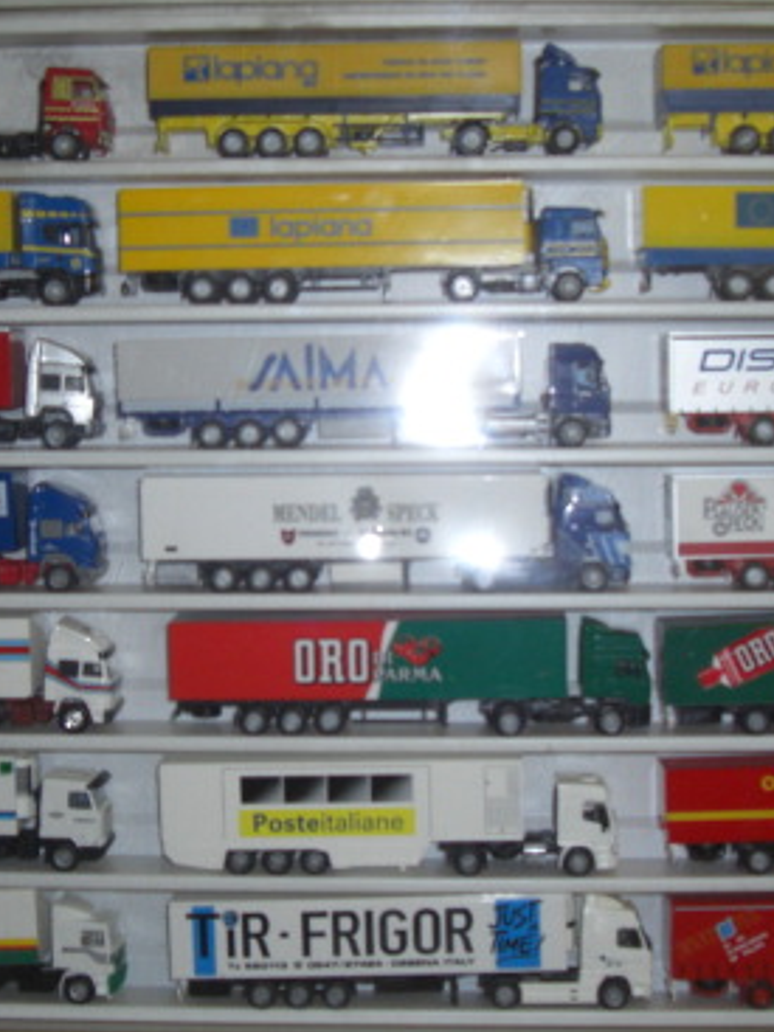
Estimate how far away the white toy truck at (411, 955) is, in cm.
77.7
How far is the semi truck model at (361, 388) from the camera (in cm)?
76.8
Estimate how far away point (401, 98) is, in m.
0.743
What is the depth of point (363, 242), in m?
0.750
